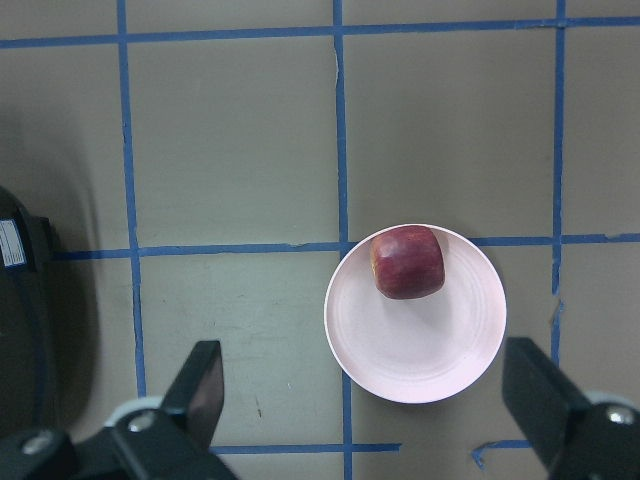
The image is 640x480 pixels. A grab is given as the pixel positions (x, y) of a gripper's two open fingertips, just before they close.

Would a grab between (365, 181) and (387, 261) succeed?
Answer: No

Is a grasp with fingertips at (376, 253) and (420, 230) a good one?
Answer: No

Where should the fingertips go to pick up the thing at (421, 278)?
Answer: [[361, 266], [448, 257]]

